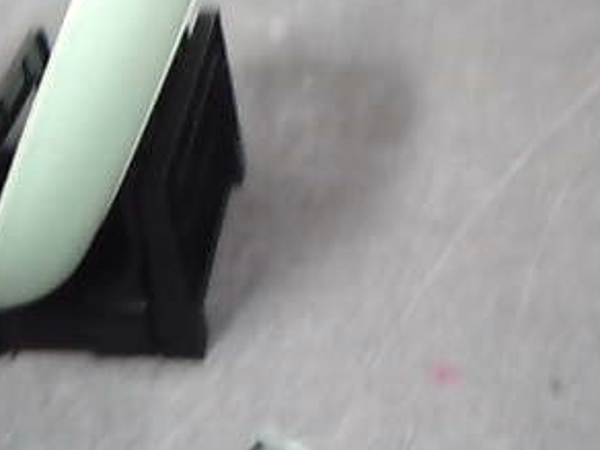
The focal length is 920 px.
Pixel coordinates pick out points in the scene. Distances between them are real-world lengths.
- How far is point (229, 111) located from point (510, 17)? Tell me briefly.
- Roughly 7.3 inches in a straight line.
- How far does point (229, 111) lie from the point of view of this shot? Tell me briefly.
- Somewhere near 15.7 inches.
- Which lies at a shorter distance from the camera: point (387, 282) or point (510, 17)? Tell me briefly.
- Point (387, 282) is the nearer one.
- how about point (407, 268), is it farther than 25 inches from the camera
Yes or no?
- no
- Please estimate how far point (557, 298) lies from point (407, 268). Tell me briefly.
- Just about 2.2 inches.
- Along the viewing direction, how far away is point (557, 298)? Tell me briefly.
- Approximately 13.3 inches.
- Kindly provide the distance between point (387, 282) and point (500, 75). Tell me briefly.
- My estimate is 6.1 inches.
